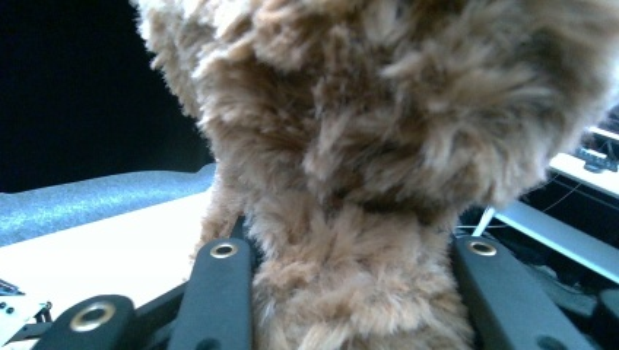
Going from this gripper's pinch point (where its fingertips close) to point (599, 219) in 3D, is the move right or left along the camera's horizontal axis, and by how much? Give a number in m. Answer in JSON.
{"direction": "right", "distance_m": 1.483}

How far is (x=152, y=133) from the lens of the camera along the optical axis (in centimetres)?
131.5

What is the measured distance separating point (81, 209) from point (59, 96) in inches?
15.57

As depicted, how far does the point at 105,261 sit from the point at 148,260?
55mm

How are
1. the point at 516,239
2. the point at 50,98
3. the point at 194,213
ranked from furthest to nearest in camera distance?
the point at 516,239 > the point at 50,98 > the point at 194,213

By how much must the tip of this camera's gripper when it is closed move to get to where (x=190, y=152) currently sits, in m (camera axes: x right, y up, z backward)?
(-0.562, 0.111, -1.368)

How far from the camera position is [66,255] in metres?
0.448

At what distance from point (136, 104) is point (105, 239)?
88.4 centimetres

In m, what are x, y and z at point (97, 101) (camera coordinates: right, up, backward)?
(-0.750, 0.260, -1.115)

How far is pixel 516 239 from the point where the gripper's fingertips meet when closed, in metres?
2.246

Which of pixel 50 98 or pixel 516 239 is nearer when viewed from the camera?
pixel 50 98

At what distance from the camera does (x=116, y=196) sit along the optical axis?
1.238 m

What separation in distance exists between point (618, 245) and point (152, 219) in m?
2.145

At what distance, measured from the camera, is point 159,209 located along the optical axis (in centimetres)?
58.1

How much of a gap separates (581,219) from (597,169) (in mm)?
344

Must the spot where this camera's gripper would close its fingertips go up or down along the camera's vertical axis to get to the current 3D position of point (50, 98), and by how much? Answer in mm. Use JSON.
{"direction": "up", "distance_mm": 254}

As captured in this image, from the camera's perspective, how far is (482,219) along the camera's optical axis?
6.163 feet

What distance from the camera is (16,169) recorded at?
3.500ft

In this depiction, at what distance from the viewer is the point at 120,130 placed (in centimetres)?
122.4

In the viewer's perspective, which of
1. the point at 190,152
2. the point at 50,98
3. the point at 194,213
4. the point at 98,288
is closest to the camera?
the point at 98,288

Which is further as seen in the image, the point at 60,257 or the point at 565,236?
the point at 565,236

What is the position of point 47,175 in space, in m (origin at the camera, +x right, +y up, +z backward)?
(-0.944, -0.004, -1.137)

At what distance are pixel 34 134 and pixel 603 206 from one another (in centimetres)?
248.0

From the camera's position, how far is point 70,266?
1.428 ft

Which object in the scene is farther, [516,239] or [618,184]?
[516,239]

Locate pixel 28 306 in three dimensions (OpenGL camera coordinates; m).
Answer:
(-0.277, -0.131, -0.312)

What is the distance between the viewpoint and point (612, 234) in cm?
160.5
